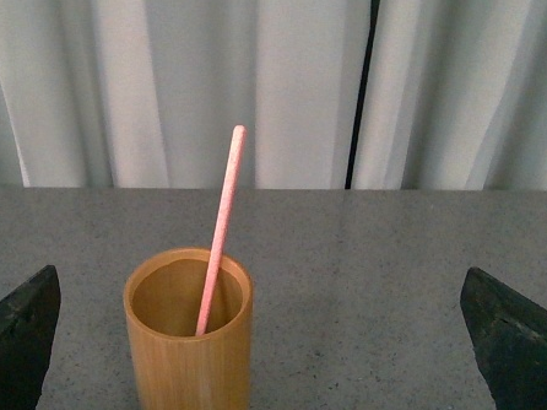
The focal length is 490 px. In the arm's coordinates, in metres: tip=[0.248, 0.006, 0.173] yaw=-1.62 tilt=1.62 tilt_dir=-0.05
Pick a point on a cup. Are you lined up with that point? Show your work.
Cup: pixel (193, 378)
Where the gripper would land if lowered straight down: below the image
Gap right in the image ≈ -0.024 m
Gap up in the image ≈ 0.121 m
Image right, in the arm's axes = (cos(yaw), sin(yaw)) = (cos(-1.62), sin(-1.62)) = (-0.049, -0.999)
Image up, in the arm's axes = (-sin(yaw), cos(yaw)) = (0.999, -0.049)
Move = gap right × image right + gap up × image up = -0.024 × (-0.049, -0.999) + 0.121 × (0.999, -0.049) = (0.122, 0.018) m
Goal = tip + move = (0.248, 0.006) + (0.122, 0.018) = (0.370, 0.024) m
Distance to move = √(0.122² + 0.018²) = 0.123 m
Lined up (within 0.02 m)? 0.123 ≥ 0.02, so no
